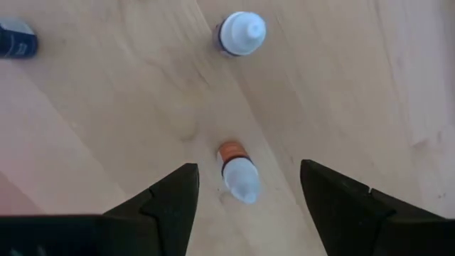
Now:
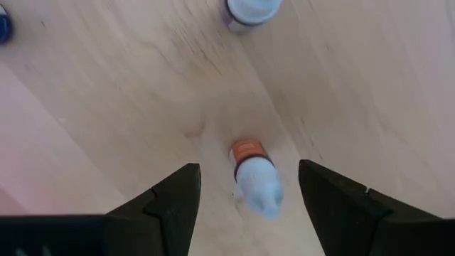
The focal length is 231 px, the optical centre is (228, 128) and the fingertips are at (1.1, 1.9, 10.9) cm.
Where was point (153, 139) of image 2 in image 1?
[152, 141]
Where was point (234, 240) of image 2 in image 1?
[218, 230]
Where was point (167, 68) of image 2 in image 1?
[167, 82]
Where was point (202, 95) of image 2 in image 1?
[195, 106]
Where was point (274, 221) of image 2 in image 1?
[253, 212]
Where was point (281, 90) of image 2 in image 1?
[260, 104]
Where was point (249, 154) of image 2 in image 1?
[234, 155]
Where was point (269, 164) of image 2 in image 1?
[249, 163]
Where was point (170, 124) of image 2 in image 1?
[167, 129]
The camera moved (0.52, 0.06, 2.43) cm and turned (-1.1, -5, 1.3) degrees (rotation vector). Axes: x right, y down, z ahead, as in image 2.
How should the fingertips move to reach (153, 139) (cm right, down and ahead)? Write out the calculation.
In image 1: (152, 141)
Lens distortion: small
Corrected for the turn = (152, 141) rotated by (1.1, 5, -1.3) degrees = (174, 138)
Shift in x = 174 - 153 = 21 px
Pixels from centre = 174 - 228 = -54 px
Depth = (focal length * move right - pixels from centre * move ahead) / shift = (231 * 0.52 - (-54) * 2.43) / 21 = (120.12 - (-131.22)) / 21 = 251.34 / 21 = 12.0 cm
Right of the camera = (x - centre x) * depth / focal length = (153 - 228) * 12.0 / 231 = -3.9 cm
Down from the camera = (y - centre y) * depth / focal length = (139 - 128) * 12.0 / 231 = 0.6 cm
From the fingertips = (right, down, depth) - fingertips = (-3.9, 0.6, 12.0) - (1.1, 1.9, 10.9) = (-5.0, -1.3, 1.1) cm
Is that point where the fingertips would close? maybe
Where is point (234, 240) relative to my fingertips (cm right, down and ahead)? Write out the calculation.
In image 1: (218, 230)
Lens distortion: small
Corrected for the turn = (218, 230) rotated by (1.1, 5, -1.3) degrees = (240, 225)
Shift in y = 225 - 240 = -15 px
Pixels from centre = 225 - 128 = 97 px
Depth = (focal length * move down - pixels from centre * move ahead) / shift = (231 * 0.06 - 97 * 2.43) / (-15) = (13.86 - 235.71) / (-15) = -221.85 / (-15) = 14.8 cm
Right of the camera = (x - centre x) * depth / focal length = (234 - 228) * 14.8 / 231 = 0.4 cm
Down from the camera = (y - centre y) * depth / focal length = (240 - 128) * 14.8 / 231 = 7.2 cm
From the fingertips = (right, down, depth) - fingertips = (0.4, 7.2, 14.8) - (1.1, 1.9, 10.9) = (-0.7, 5.3, 3.9) cm
Is that point where the fingertips would close? no
